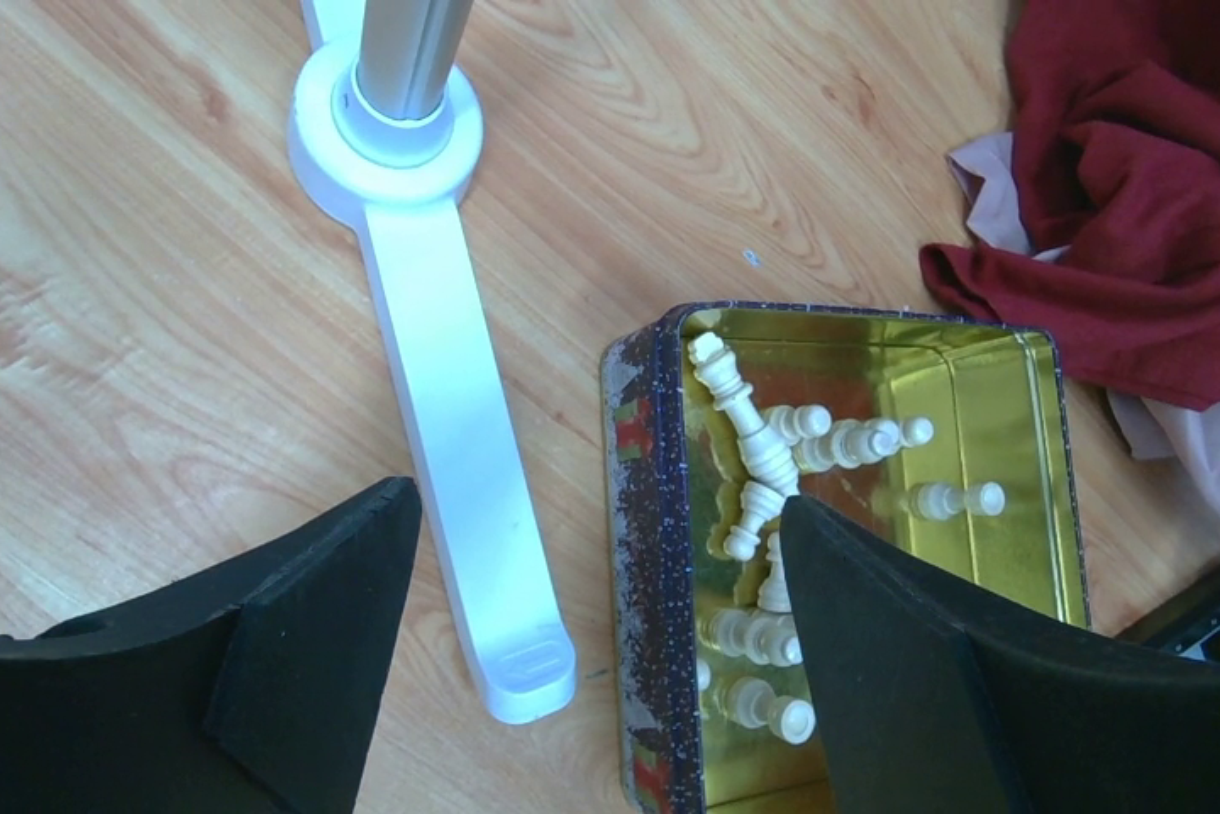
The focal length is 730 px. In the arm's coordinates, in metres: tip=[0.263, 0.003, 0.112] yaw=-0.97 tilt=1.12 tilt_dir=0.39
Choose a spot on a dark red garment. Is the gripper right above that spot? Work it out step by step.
Dark red garment: at (1159, 83)
Where the gripper would land: (493, 522)
Gap right in the picture ≈ 0.273 m
Gap up in the picture ≈ 0.196 m
Picture right, in the arm's axes = (cos(yaw), sin(yaw)) = (cos(-0.97), sin(-0.97)) = (0.565, -0.825)
Picture up, in the arm's axes = (-sin(yaw), cos(yaw)) = (0.825, 0.565)
Move = gap right * picture right + gap up * picture up = 0.273 * (0.565, -0.825) + 0.196 * (0.825, 0.565) = (0.316, -0.114) m
New position = tip + move = (0.263, 0.003) + (0.316, -0.114) = (0.579, -0.111) m
Length of the move = sqrt(0.316^2 + (-0.114)^2) = 0.336 m
Lined up (within 0.02 m)? 0.336 >= 0.02, so no
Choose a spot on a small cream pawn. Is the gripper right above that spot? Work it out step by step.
Small cream pawn: at (759, 499)
Where the gripper would land: (493, 522)
Gap right in the picture ≈ 0.098 m
Gap up in the picture ≈ 0.012 m
Picture right, in the arm's axes = (cos(yaw), sin(yaw)) = (cos(-0.97), sin(-0.97)) = (0.565, -0.825)
Picture up, in the arm's axes = (-sin(yaw), cos(yaw)) = (0.825, 0.565)
Move = gap right * picture right + gap up * picture up = 0.098 * (0.565, -0.825) + 0.012 * (0.825, 0.565) = (0.065, -0.074) m
New position = tip + move = (0.263, 0.003) + (0.065, -0.074) = (0.328, -0.071) m
Length of the move = sqrt(0.065^2 + (-0.074)^2) = 0.098 m
Lined up (within 0.02 m)? 0.098 >= 0.02, so no
